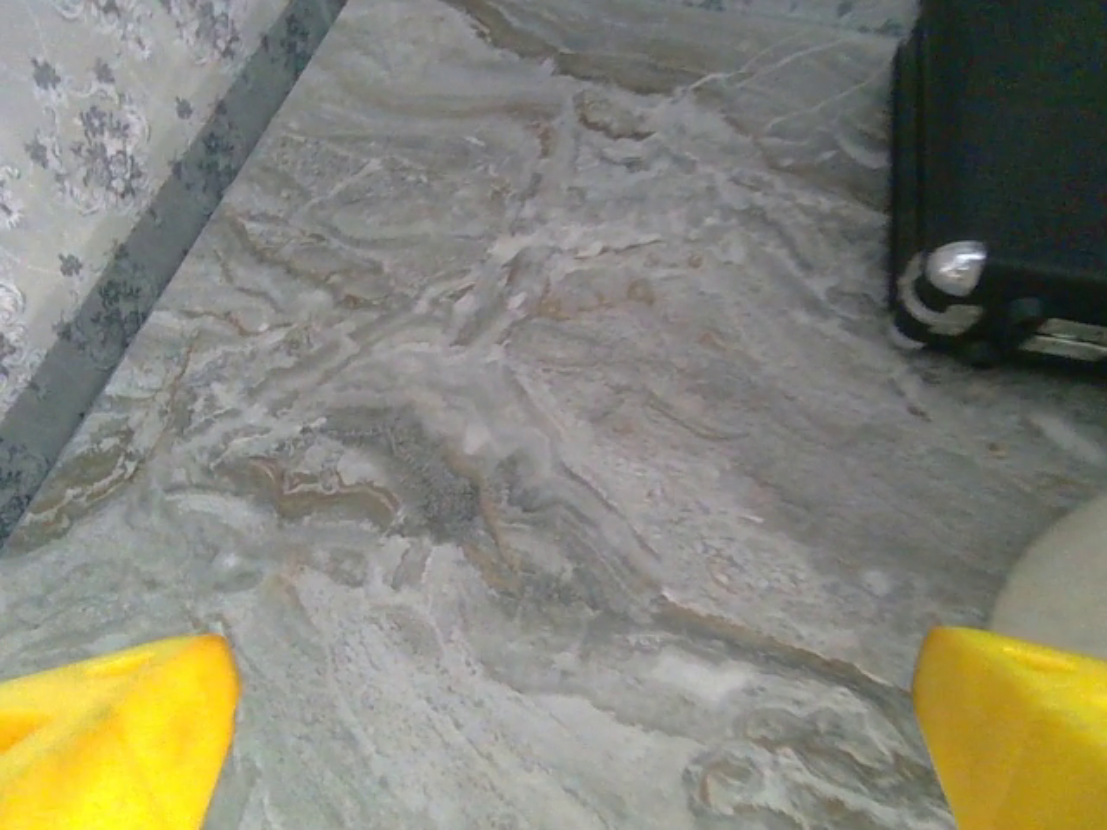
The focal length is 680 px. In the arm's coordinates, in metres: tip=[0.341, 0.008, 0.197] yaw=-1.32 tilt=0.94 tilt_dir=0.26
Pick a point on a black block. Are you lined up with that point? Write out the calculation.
Black block: pixel (1012, 156)
Spot straight below the gripper: (574, 737)
Offset right in the image ≈ 0.186 m
Offset up in the image ≈ 0.219 m
Image right, in the arm's axes = (cos(yaw), sin(yaw)) = (cos(-1.32), sin(-1.32)) = (0.248, -0.969)
Image up, in the arm's axes = (-sin(yaw), cos(yaw)) = (0.969, 0.248)
Move = offset right × image right + offset up × image up = 0.186 × (0.248, -0.969) + 0.219 × (0.969, 0.248) = (0.258, -0.126) m
Goal = tip + move = (0.341, 0.008) + (0.258, -0.126) = (0.599, -0.118) m
Distance to move = √(0.258² + (-0.126)²) = 0.287 m
Lined up (within 0.02 m)? 0.287 ≥ 0.02, so no
